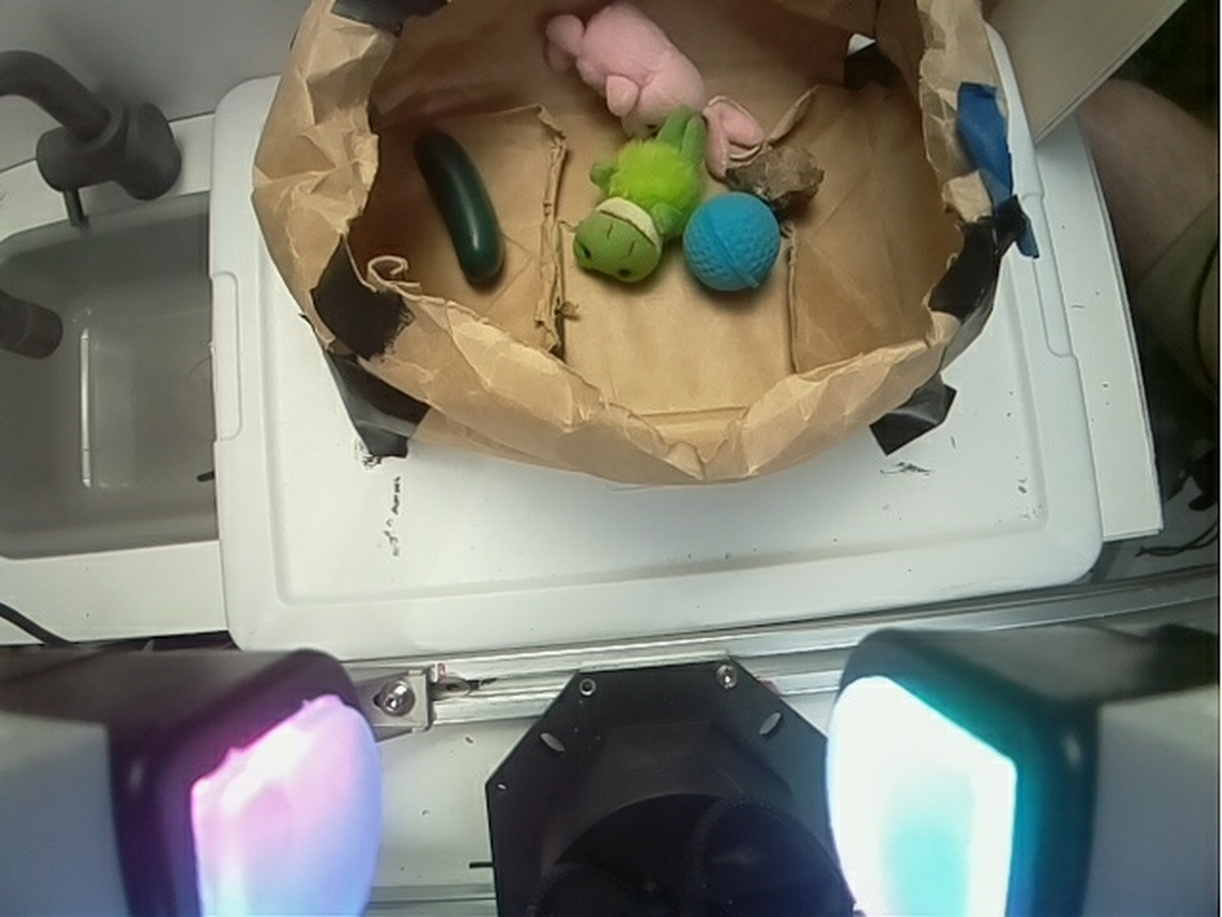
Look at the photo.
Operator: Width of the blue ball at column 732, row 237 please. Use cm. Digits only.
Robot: 4
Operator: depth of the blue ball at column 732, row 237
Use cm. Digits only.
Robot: 26
